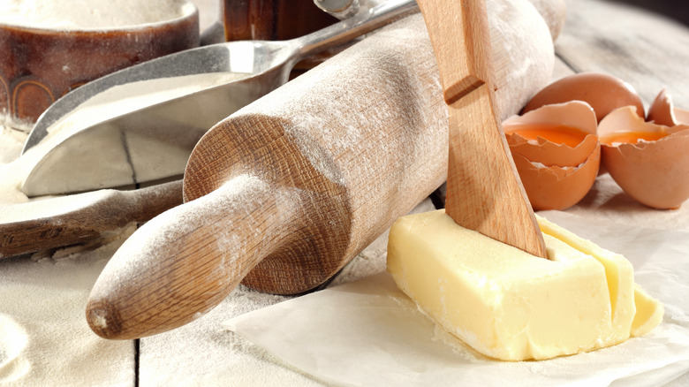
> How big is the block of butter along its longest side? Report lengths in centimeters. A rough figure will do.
Measured end to end, the block of butter is approximately 10 centimetres.
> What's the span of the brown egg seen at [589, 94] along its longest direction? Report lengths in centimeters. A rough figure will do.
Based on the photo, the length of the brown egg seen at [589, 94] is estimated at 5 centimetres.
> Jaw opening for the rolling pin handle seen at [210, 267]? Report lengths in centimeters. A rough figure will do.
The breadth of the rolling pin handle seen at [210, 267] is about 3 centimetres.
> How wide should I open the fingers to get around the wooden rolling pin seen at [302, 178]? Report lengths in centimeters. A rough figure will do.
The physical width of the wooden rolling pin seen at [302, 178] comes out to 7 centimetres.
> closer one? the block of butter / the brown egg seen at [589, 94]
For the block of butter versus the brown egg seen at [589, 94], closer to the camera is the block of butter.
